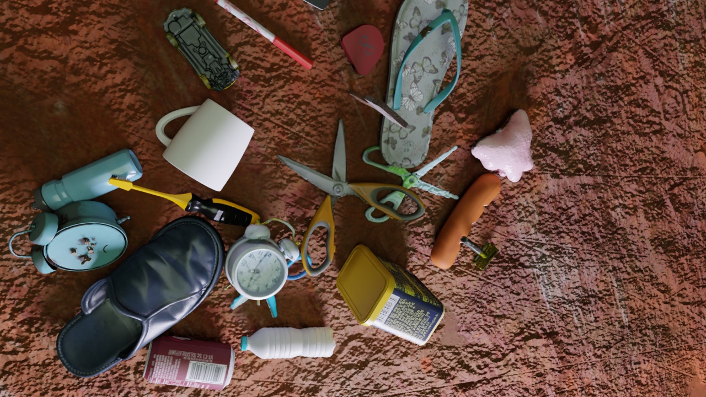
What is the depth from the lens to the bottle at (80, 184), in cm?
61.5
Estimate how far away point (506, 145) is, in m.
0.726
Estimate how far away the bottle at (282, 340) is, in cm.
74.8
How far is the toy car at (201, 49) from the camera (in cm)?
61.1
